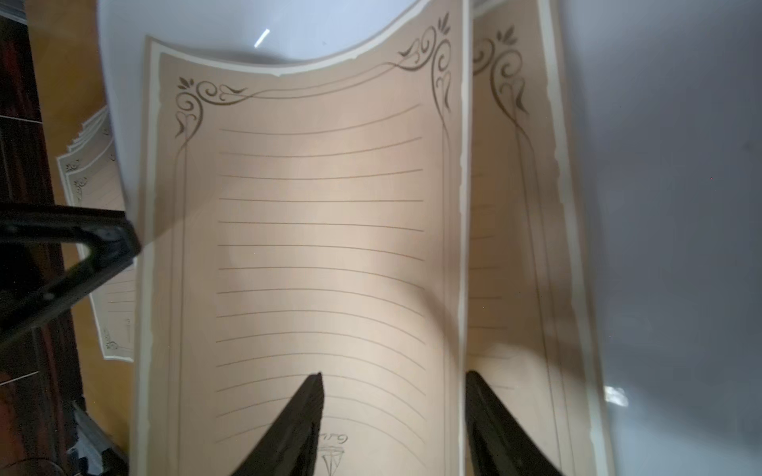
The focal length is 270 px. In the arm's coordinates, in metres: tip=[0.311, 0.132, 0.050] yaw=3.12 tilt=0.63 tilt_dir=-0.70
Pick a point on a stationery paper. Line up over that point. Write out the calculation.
Stationery paper: pixel (322, 231)
Where the gripper would land: (424, 345)
Error right in the image ~ -0.058 m
Error up in the image ~ 0.048 m
Image right, in the arm's axes = (cos(yaw), sin(yaw)) = (cos(3.12), sin(3.12)) = (-1.000, 0.022)
Image up, in the arm's axes = (-sin(yaw), cos(yaw)) = (-0.022, -1.000)
Move = error right * image right + error up * image up = -0.058 * (-1.000, 0.022) + 0.048 * (-0.022, -1.000) = (0.057, -0.049) m
Goal = tip + move = (0.311, 0.132) + (0.057, -0.049) = (0.368, 0.083) m
Distance to move = sqrt(0.057**2 + (-0.049)**2) = 0.075 m
Lined up to begin with (within 0.02 m)? 0.075 >= 0.02, so no
